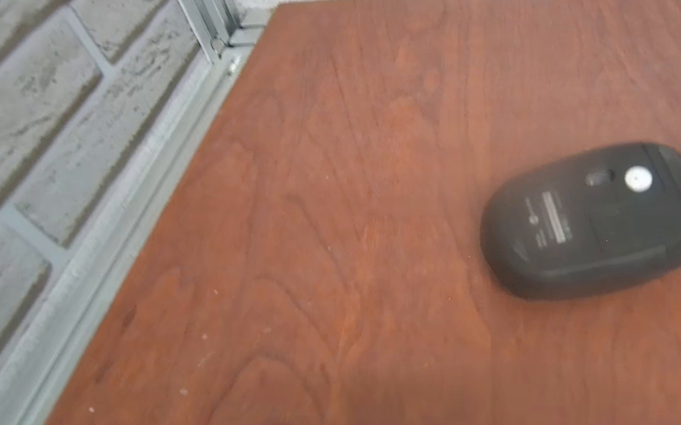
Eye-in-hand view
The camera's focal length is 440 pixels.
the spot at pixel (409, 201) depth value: 0.24 meters
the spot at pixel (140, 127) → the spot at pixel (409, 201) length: 0.22 meters
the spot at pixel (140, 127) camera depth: 0.37 meters
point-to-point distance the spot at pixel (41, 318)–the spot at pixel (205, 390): 0.13 meters
